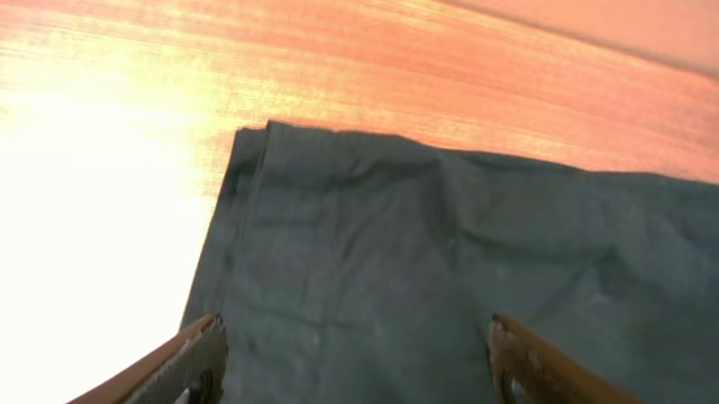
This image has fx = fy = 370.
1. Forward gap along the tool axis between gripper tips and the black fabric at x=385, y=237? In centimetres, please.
17.4
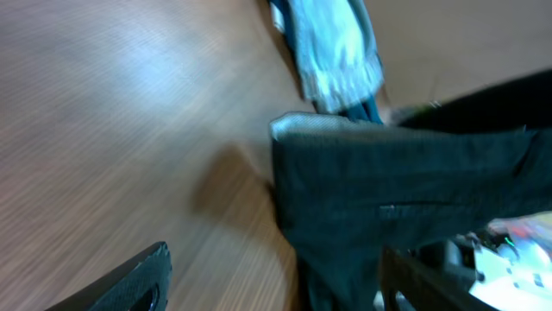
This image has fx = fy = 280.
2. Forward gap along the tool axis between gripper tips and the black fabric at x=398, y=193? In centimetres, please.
13.2
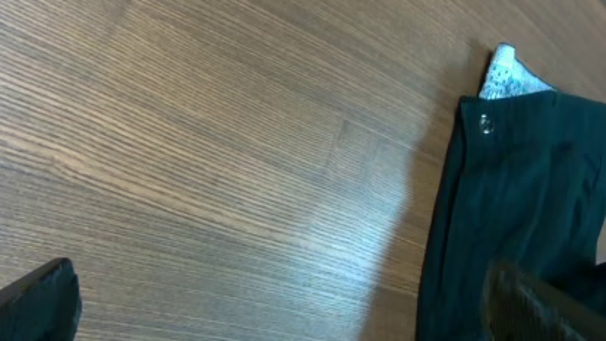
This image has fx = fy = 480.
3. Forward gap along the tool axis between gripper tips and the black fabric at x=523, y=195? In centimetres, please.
28.4
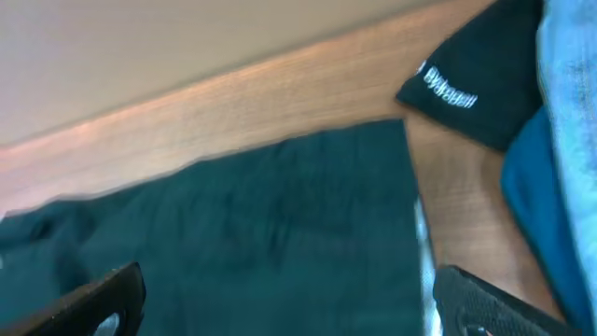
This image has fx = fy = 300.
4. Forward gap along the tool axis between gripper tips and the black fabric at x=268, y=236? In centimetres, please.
15.3
